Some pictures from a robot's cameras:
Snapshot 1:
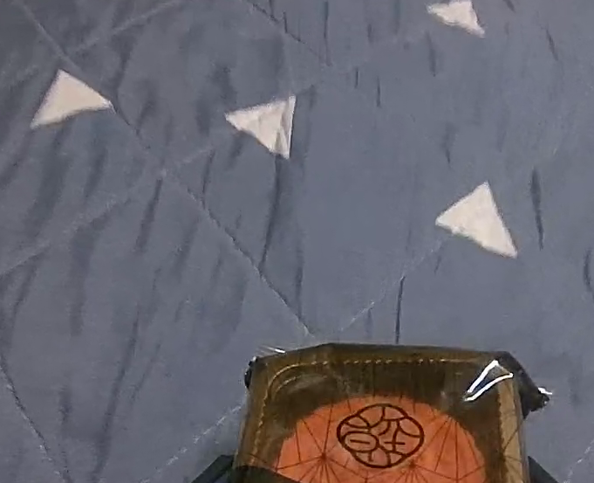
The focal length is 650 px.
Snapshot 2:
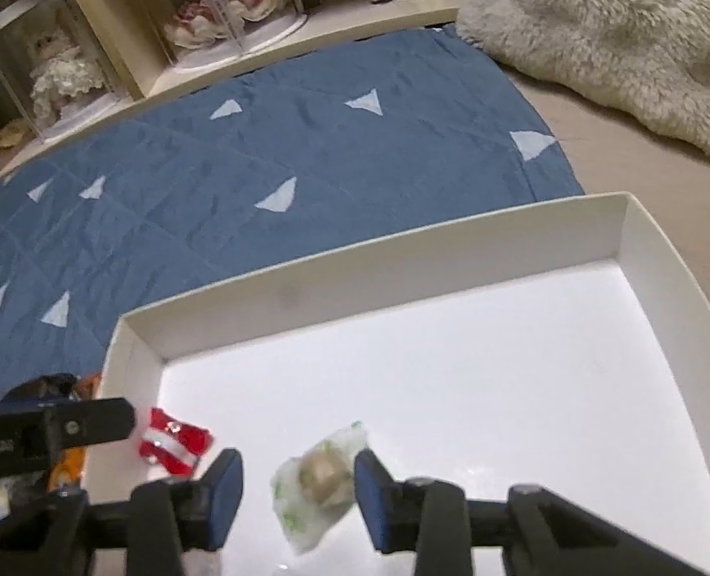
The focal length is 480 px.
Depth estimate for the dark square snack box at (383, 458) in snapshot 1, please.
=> 4.8 inches
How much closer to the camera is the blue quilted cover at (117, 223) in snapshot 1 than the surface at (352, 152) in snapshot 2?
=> 4.7 inches
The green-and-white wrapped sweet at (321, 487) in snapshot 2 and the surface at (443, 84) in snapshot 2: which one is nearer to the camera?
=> the green-and-white wrapped sweet at (321, 487) in snapshot 2
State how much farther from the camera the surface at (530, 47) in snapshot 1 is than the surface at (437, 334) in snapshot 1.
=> 4.5 inches
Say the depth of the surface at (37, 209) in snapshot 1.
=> 10.3 inches
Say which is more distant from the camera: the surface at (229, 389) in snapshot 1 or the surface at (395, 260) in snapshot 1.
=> the surface at (395, 260) in snapshot 1
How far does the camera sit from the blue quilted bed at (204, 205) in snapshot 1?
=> 10.6 inches
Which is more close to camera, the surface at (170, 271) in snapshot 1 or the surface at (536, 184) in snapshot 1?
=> the surface at (170, 271) in snapshot 1
